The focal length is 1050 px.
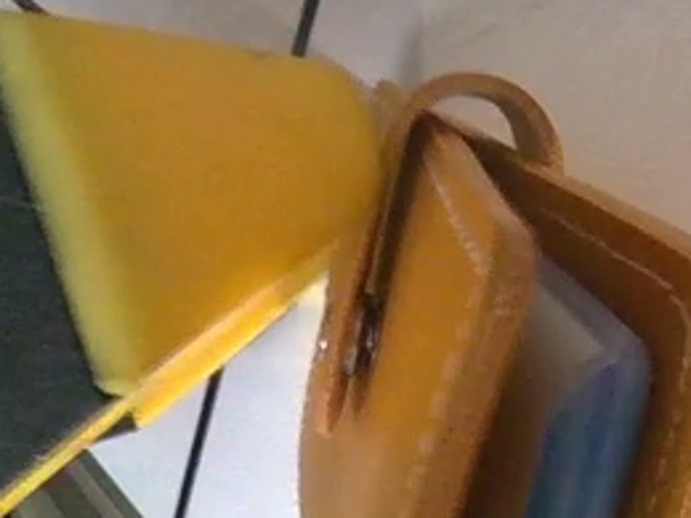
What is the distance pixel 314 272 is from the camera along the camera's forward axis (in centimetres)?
11.4

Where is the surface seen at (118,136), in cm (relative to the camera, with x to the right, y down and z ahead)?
(-2.0, -1.1, 9.4)

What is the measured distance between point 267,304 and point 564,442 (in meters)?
0.036

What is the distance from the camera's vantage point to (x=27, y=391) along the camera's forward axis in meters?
0.092

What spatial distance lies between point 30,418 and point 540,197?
0.054 meters

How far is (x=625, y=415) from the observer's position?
84 millimetres

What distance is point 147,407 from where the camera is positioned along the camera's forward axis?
0.100 m

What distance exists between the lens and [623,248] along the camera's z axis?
9.3 cm

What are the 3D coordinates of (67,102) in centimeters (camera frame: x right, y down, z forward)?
(-2.4, -1.3, 9.2)

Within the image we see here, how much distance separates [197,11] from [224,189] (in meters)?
0.123

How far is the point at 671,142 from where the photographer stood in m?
0.142

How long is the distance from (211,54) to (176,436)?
15.4 cm

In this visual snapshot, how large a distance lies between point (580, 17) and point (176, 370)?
0.083 meters

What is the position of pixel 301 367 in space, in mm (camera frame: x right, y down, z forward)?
(-9, 21, 204)

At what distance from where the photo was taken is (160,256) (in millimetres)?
95

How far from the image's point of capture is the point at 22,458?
92 mm

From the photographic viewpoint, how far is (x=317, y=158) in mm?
109

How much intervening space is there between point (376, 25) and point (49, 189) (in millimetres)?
99
